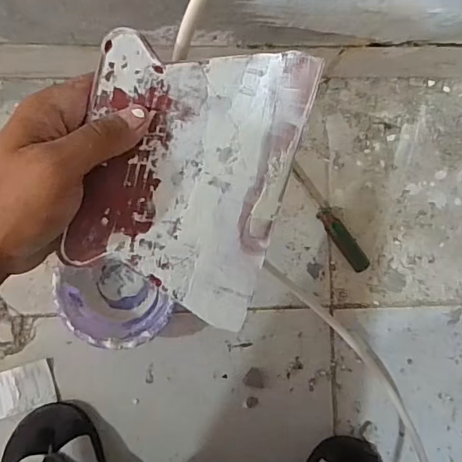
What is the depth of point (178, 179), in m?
0.28
